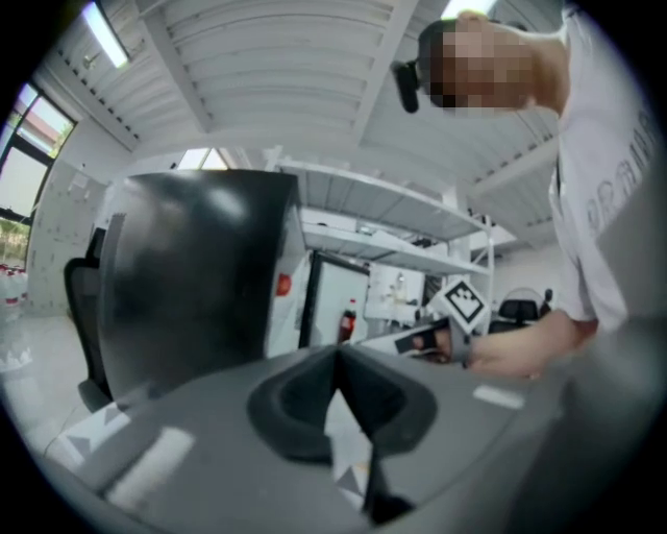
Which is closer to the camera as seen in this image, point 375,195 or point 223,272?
point 223,272

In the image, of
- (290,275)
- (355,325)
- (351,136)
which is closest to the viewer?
(290,275)

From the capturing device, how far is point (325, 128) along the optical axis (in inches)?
57.71

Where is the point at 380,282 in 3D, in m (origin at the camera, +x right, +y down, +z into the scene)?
(1.424, 0.482, 4.735)

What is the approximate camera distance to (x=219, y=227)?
14.6cm

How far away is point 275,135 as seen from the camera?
4.694 ft

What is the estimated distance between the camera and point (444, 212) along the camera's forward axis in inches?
41.91

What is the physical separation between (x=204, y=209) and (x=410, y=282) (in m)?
4.32

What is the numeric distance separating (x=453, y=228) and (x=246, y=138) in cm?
249.6

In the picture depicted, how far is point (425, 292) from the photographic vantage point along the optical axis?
3395 millimetres

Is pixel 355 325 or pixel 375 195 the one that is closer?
pixel 355 325

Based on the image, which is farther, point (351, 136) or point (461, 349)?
point (351, 136)

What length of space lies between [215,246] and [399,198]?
3.973ft

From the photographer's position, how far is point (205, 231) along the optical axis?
0.468ft

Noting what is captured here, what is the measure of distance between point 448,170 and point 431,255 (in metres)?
1.71

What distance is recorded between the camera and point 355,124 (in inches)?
48.00

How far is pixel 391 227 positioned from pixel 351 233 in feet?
3.21

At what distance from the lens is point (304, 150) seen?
5.203 ft

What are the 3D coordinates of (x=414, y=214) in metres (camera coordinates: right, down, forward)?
(0.693, -0.457, 1.251)

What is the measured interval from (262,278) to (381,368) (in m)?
0.13

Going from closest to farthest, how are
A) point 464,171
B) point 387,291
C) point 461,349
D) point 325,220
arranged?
1. point 461,349
2. point 464,171
3. point 387,291
4. point 325,220

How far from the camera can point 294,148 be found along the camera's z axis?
1568 mm

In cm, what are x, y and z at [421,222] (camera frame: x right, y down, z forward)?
(83.3, -42.3, 137.1)
